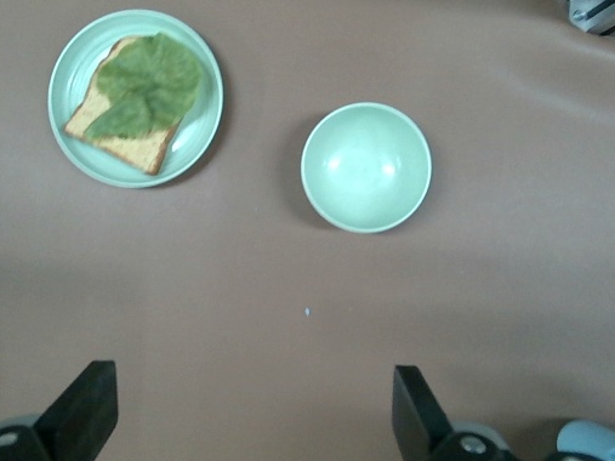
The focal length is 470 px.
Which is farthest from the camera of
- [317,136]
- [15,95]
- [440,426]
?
[15,95]

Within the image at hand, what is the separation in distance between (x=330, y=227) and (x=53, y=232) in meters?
0.328

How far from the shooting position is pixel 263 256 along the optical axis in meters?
0.549

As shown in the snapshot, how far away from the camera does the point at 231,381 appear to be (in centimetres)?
55.3

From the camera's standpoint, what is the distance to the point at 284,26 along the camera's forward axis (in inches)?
21.22

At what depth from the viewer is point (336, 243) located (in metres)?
0.549

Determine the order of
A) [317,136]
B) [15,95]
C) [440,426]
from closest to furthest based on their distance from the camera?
[440,426]
[317,136]
[15,95]

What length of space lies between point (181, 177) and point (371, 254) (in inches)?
9.42

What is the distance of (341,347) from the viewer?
55.4 cm

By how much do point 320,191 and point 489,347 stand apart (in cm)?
26.8

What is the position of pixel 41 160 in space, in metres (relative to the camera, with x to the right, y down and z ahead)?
(-0.316, -0.083, 0.539)

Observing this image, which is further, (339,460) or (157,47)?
(339,460)

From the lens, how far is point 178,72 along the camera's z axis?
0.511m

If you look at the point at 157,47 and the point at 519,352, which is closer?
the point at 157,47

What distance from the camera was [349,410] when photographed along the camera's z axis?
55.7 centimetres

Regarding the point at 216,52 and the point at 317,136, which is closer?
the point at 317,136

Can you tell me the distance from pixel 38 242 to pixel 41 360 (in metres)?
0.142

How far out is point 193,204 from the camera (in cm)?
54.5

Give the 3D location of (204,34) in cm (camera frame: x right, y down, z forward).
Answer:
(-12.1, -23.0, 53.7)

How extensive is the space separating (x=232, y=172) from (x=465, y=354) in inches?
13.50

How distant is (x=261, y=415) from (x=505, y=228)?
35.7 cm

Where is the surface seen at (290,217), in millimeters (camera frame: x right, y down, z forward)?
(-20, -15, 547)

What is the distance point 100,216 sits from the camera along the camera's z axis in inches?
21.38
